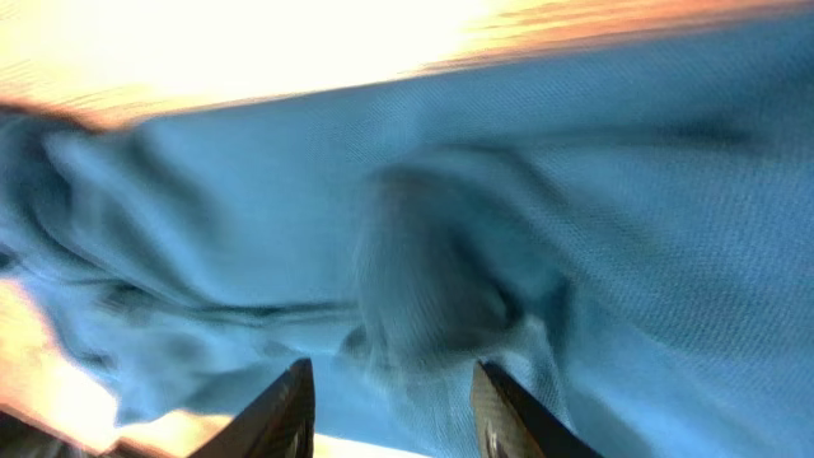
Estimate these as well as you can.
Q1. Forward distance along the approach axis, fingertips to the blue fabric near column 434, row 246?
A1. 5.9 centimetres

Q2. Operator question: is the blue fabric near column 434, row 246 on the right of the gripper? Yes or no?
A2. yes

